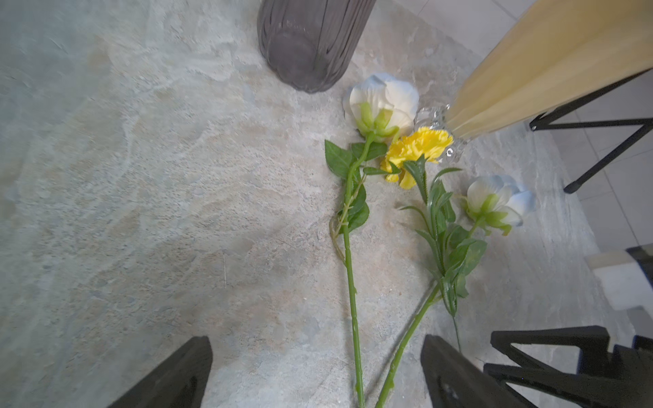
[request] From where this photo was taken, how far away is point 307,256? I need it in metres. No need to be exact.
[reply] 0.20 metres
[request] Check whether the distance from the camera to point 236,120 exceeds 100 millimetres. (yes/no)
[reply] yes
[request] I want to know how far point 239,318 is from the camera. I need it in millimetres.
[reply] 161 millimetres
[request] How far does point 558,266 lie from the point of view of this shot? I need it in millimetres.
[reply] 378 millimetres
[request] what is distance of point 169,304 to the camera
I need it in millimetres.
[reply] 147 millimetres
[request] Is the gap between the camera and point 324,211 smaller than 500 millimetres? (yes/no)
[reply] yes
